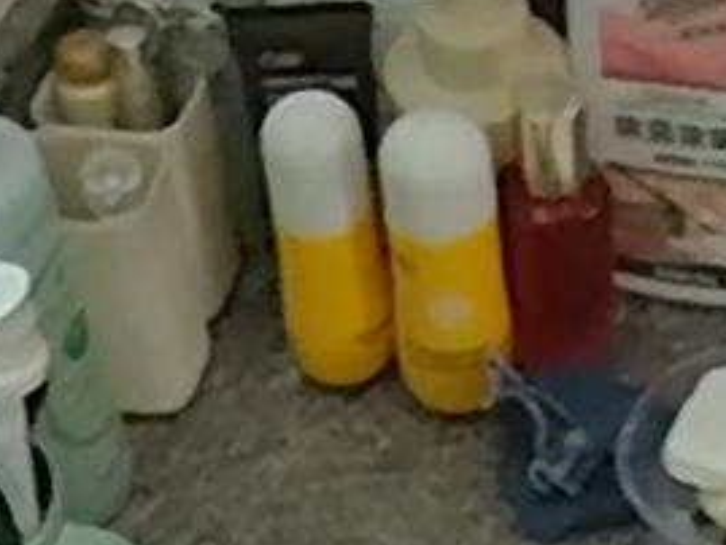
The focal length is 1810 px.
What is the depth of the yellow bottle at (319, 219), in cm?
75.0
